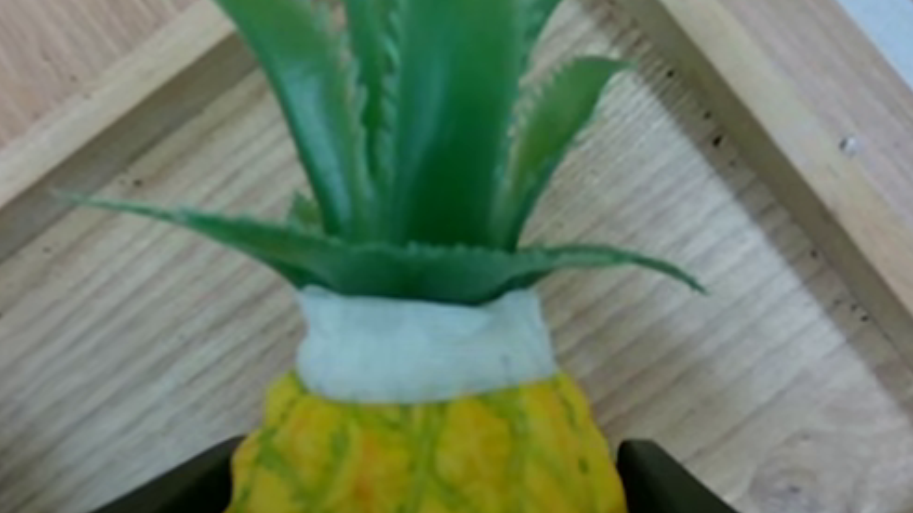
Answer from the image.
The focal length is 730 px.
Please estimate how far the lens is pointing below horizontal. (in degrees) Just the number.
82
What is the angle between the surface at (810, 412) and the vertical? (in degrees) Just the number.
89
